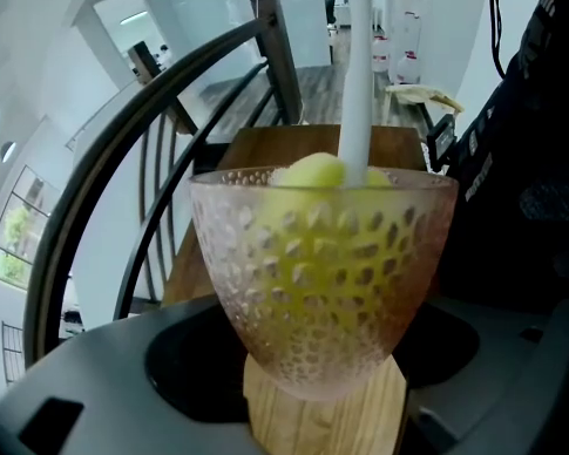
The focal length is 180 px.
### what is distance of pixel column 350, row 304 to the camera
5.1 centimetres

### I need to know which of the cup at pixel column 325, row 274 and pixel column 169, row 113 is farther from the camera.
Pixel column 169, row 113

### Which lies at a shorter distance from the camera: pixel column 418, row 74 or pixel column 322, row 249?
Pixel column 322, row 249

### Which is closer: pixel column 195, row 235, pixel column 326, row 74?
Pixel column 195, row 235

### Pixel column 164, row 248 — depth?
203.0 centimetres

